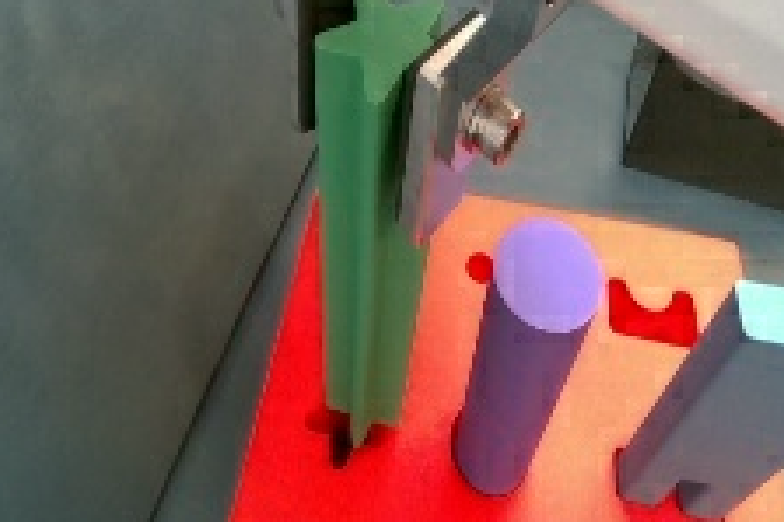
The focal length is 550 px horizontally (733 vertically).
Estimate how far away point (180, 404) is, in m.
0.306
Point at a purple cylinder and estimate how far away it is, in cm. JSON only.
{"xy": [544, 296], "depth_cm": 16.3}
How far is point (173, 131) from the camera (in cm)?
32.6
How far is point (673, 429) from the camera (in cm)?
19.1
